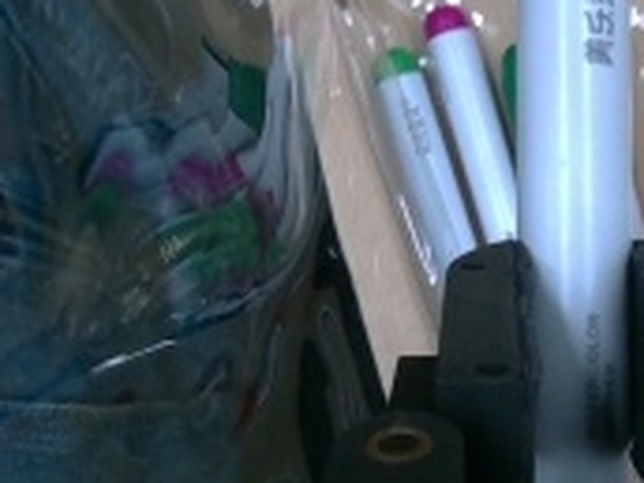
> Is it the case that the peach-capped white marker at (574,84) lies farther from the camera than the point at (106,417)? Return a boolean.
false
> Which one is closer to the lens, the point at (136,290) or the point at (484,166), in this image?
Should be the point at (484,166).
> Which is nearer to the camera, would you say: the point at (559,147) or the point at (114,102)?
The point at (559,147), it seems.
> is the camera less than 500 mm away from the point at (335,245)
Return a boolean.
true
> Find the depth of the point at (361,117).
268 mm from the camera.
